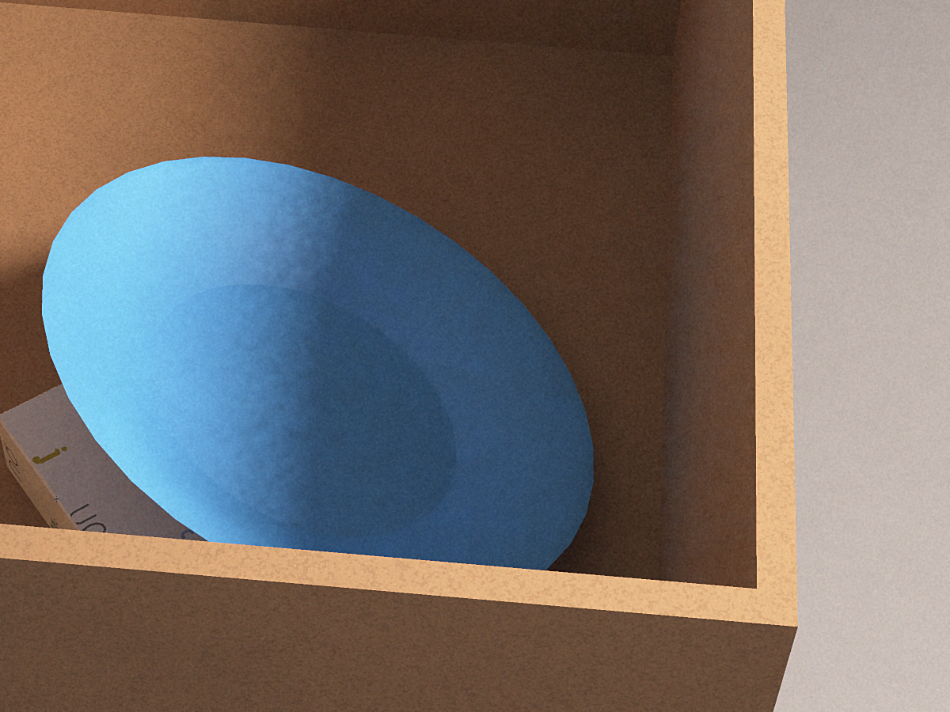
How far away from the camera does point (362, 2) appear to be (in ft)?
2.628

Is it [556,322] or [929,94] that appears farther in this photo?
[929,94]

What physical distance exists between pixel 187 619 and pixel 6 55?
1.440 feet

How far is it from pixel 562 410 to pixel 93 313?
15.6 cm

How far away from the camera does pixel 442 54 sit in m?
0.805

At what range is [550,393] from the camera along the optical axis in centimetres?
68.5

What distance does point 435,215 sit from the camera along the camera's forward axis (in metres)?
0.752

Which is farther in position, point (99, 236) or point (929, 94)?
point (929, 94)

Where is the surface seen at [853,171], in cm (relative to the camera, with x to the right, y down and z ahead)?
(33.9, -16.5, 187.4)

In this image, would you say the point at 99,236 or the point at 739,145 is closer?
the point at 739,145

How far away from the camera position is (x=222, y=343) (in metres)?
0.654

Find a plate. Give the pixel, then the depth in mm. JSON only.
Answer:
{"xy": [313, 369], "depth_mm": 665}

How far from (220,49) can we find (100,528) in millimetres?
244

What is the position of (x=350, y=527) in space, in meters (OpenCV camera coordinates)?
(-0.037, 0.051, 0.624)

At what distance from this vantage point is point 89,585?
40.2 centimetres

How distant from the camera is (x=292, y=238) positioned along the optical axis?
2.274 feet

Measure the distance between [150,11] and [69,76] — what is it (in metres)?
0.045

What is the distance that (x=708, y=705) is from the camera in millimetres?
418
